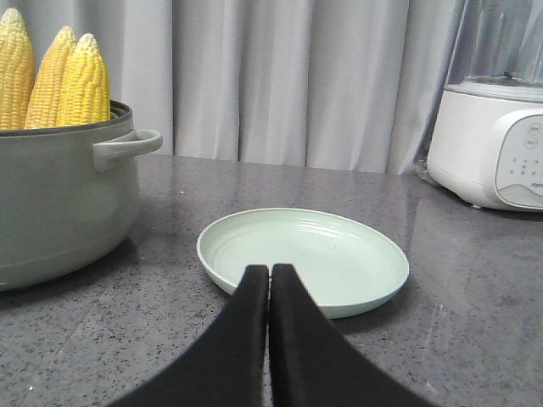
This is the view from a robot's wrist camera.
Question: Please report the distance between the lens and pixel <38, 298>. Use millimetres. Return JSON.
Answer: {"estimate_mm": 345}

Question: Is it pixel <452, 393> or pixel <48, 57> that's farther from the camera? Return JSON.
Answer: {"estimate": "pixel <48, 57>"}

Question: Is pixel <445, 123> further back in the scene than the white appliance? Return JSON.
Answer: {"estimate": true}

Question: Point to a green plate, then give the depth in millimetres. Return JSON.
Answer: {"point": [356, 263], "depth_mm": 427}

